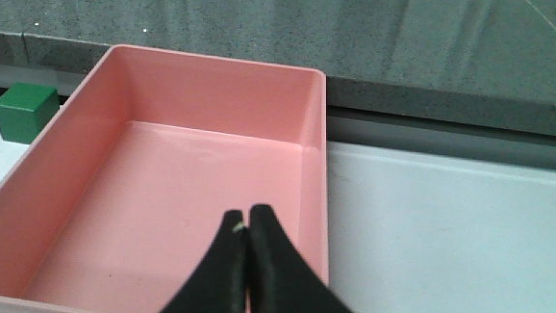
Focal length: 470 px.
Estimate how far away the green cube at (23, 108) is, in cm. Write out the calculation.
Physical size: about 6.9 cm
Edges: (2, 135), (42, 85)
Size in the image = sqrt((42 - 2)^2 + (135 - 85)^2) = 64 px
Depth = focal length * physical size / size in the image = 470 * 6.9 / 64 = 50.7 cm
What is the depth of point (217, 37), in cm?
57.7
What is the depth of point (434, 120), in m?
0.55
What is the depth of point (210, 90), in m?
0.53
